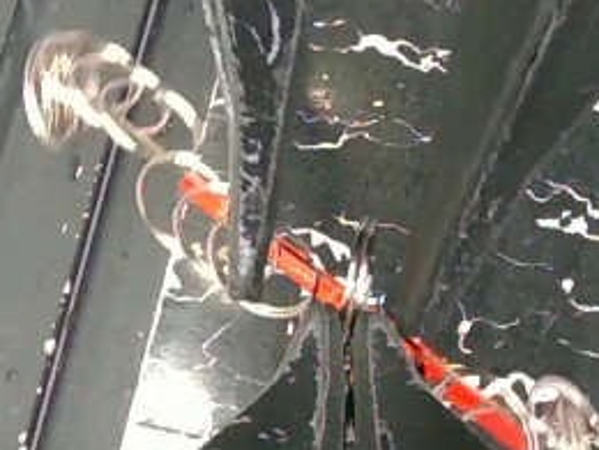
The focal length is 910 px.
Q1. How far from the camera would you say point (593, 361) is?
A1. 446 millimeters

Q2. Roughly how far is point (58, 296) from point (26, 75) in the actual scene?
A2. 108 millimeters

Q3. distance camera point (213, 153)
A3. 449 millimeters

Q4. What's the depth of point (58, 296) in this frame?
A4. 434 millimeters

